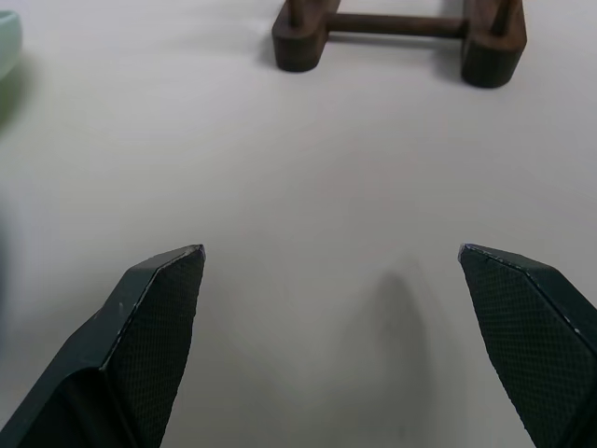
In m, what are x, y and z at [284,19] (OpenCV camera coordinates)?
(-0.007, -0.107, 0.189)

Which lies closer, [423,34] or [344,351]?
[344,351]

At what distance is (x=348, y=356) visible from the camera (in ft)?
0.352

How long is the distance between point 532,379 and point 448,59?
16.7 cm

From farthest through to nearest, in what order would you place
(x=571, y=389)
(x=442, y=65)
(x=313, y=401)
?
(x=442, y=65)
(x=313, y=401)
(x=571, y=389)

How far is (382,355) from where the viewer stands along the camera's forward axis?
0.106 metres

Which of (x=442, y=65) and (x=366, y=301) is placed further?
(x=442, y=65)

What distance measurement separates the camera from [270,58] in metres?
0.196

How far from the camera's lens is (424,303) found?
0.369ft

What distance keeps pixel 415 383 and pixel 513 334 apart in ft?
0.113

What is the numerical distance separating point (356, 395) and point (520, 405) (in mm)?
41

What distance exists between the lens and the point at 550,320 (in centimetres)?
6.6

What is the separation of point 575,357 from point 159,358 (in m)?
0.074

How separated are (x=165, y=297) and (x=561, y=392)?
75 millimetres

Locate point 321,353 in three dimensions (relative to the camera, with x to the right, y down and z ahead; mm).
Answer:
(7, 38, 108)

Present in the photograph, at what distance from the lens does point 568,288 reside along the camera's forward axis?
70mm

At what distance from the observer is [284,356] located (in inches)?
4.17

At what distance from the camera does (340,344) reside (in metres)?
0.109

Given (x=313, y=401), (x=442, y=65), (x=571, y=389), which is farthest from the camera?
(x=442, y=65)

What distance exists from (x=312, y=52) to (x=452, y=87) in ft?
0.230

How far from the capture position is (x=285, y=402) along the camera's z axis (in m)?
0.097

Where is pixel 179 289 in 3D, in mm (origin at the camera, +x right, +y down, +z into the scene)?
(-27, 15, 84)

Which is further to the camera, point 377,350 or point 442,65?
point 442,65
